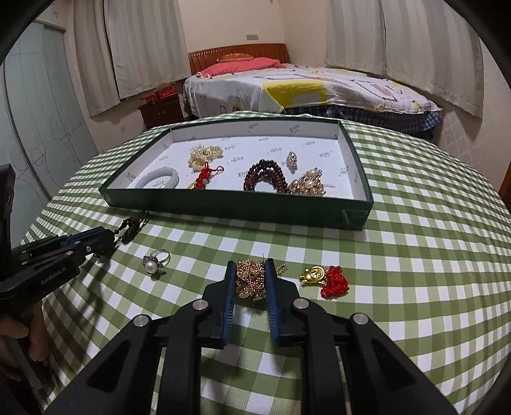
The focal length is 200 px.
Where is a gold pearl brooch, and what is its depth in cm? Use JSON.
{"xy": [201, 154], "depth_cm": 26.6}
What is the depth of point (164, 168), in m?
0.271
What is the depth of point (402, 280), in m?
0.117
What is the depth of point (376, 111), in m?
0.601
